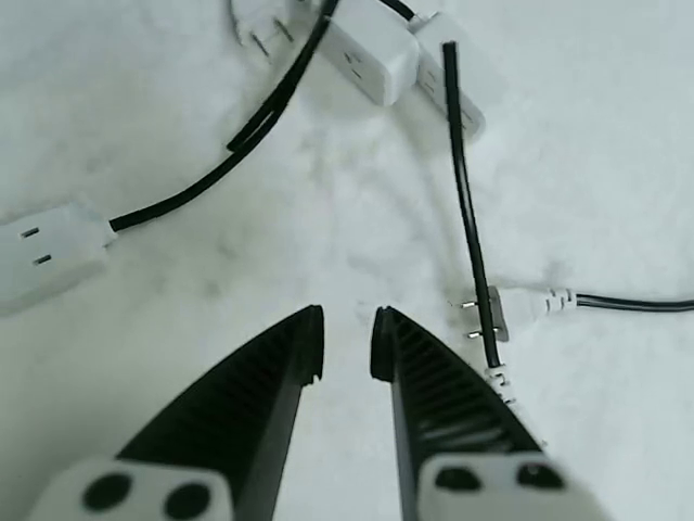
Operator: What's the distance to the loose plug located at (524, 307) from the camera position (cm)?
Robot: It's 21.0 cm away.
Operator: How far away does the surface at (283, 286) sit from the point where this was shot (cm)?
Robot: It's roughly 21.1 cm from the lens.
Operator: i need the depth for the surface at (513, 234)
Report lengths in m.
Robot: Looks like 0.219 m.
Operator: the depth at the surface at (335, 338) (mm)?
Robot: Close to 209 mm.
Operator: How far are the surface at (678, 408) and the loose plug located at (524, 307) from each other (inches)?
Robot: My estimate is 3.1 in.
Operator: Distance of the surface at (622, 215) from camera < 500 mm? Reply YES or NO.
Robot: YES
